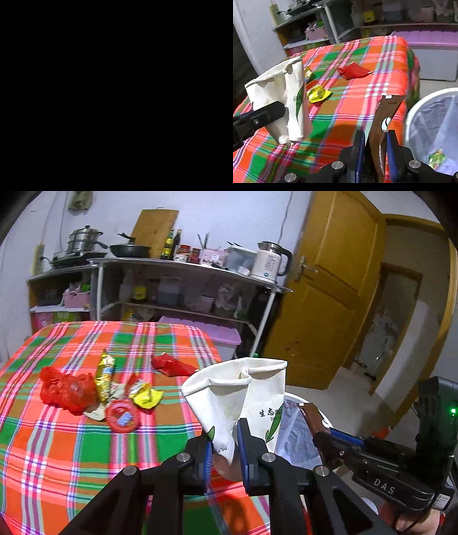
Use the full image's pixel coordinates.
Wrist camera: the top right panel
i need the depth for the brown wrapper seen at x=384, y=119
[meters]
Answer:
0.117 meters
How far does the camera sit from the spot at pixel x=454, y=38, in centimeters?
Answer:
77.4 centimeters
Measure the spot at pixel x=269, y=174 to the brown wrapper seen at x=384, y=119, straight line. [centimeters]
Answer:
23.1 centimeters
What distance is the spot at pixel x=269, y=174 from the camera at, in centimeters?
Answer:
21.9 centimeters
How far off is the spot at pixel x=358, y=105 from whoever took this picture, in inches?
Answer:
11.2 inches
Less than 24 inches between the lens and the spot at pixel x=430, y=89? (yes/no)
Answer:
no
